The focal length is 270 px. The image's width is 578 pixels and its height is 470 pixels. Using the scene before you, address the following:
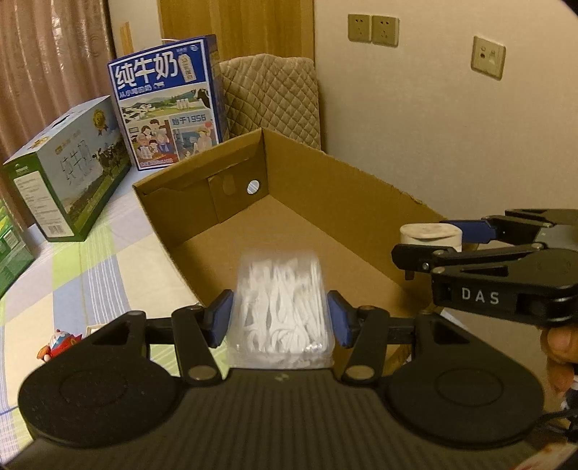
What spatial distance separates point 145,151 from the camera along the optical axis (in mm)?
545

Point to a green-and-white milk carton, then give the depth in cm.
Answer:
[69, 170], 36.4 cm

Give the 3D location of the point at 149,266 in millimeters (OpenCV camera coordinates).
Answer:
(-201, 54, 370)

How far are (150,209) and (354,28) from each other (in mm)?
745

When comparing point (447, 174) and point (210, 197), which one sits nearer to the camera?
point (210, 197)

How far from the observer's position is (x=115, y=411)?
0.04 m

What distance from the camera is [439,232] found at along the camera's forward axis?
0.560ft

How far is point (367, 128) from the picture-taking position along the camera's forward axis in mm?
793

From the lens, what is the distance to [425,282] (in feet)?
0.93

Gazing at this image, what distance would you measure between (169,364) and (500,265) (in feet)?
1.04

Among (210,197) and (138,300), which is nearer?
(138,300)

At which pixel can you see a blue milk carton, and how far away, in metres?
(170, 105), 0.476 metres

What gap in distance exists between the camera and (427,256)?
15.2 centimetres

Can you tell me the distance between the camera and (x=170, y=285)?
34.7 centimetres

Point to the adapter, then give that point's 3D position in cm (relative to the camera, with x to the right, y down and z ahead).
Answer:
(430,235), at (10.3, 0.3, 16.9)

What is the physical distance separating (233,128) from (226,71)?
153mm

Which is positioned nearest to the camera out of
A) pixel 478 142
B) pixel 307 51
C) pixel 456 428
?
pixel 456 428

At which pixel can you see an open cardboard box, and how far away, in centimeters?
(325, 188), 35.2 centimeters

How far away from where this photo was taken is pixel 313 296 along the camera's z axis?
143mm

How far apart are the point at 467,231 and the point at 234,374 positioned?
0.20 meters

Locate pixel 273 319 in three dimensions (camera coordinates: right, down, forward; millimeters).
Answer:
(-5, 45, 133)
